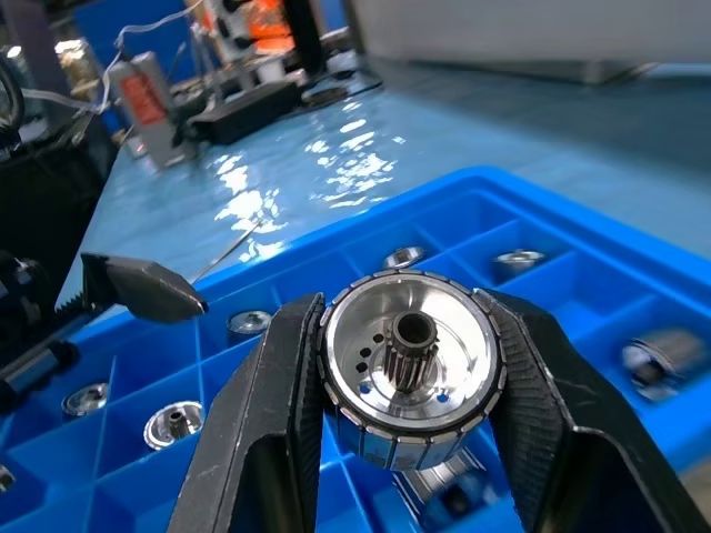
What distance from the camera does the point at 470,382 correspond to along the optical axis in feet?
0.255

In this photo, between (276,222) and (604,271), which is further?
(276,222)

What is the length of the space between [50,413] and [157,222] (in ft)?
1.117

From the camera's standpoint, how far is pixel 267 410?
0.210ft

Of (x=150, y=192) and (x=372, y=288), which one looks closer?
(x=372, y=288)

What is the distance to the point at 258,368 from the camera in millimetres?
72

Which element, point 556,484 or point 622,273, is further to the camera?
point 622,273

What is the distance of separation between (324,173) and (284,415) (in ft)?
1.577

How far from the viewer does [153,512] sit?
0.192 m

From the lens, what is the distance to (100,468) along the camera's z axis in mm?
194

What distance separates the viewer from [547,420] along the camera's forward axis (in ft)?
0.211

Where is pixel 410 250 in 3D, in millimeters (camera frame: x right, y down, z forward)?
(38, -12, 274)

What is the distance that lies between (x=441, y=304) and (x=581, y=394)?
0.101 ft

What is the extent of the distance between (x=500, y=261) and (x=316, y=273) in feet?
0.362

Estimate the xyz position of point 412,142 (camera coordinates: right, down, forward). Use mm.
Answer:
(76, -153, 527)

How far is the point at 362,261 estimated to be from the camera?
0.922 ft

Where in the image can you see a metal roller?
[408,378]

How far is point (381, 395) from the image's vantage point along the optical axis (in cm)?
7.9
